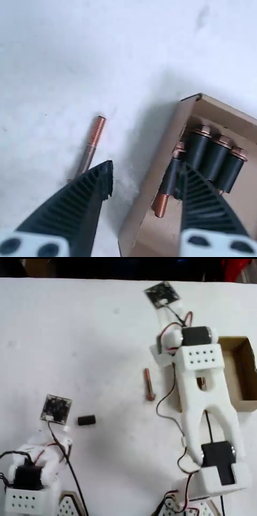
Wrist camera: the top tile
**Question:** Depth estimate for the bolt near (91, 147), please. No need to be exact. Reply in plain English.
**Answer:** Looking through the camera, the bolt near (91, 147) is about 22 centimetres away.

**Question:** Would the spot at (212, 111) be more than 16 centimetres from the camera in this shot? (yes/no)
**Answer:** yes

**Question:** What's the 3D distance the bolt near (91, 147) to the spot at (18, 106)? No need to be exact. Reply in plain English.
**Answer:** From the bolt near (91, 147) to the spot at (18, 106) it is 8 centimetres.

**Question:** Estimate the real-world distance between the spot at (212, 111) and the spot at (170, 111). No need to be exact. Reply in plain English.
**Answer:** A string stretched from the spot at (212, 111) to the spot at (170, 111) would measure 4 centimetres.

**Question:** From this vantage point, how far off is the spot at (18, 106)? No need to be exact. Reply in plain English.
**Answer:** The distance between the camera and the spot at (18, 106) comes out to 22 centimetres.

**Question:** What is the depth value of the spot at (170, 173)? No need to be exact. Reply in plain English.
**Answer:** Measured from the camera, the spot at (170, 173) is 22 centimetres away.

